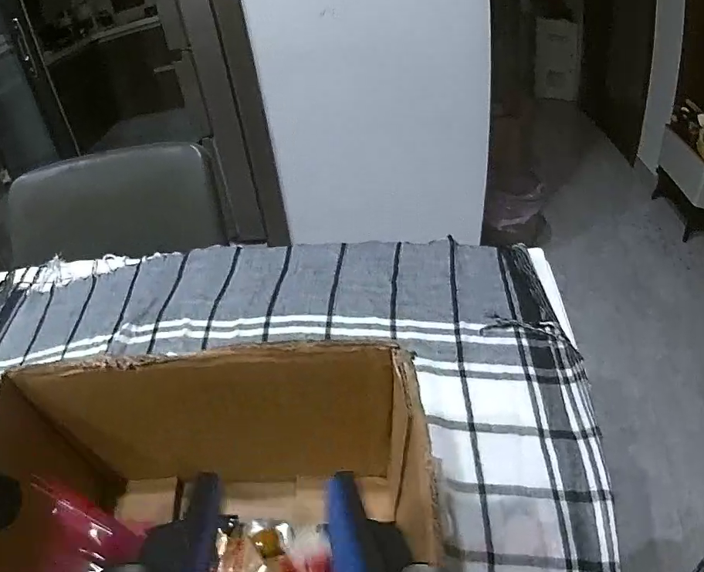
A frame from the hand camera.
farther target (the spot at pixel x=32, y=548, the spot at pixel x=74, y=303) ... the spot at pixel x=74, y=303
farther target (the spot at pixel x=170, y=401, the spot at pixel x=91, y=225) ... the spot at pixel x=91, y=225
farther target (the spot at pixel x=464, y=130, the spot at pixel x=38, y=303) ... the spot at pixel x=464, y=130
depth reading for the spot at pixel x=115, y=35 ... 2.635 m
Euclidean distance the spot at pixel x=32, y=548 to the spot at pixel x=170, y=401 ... 0.134 m
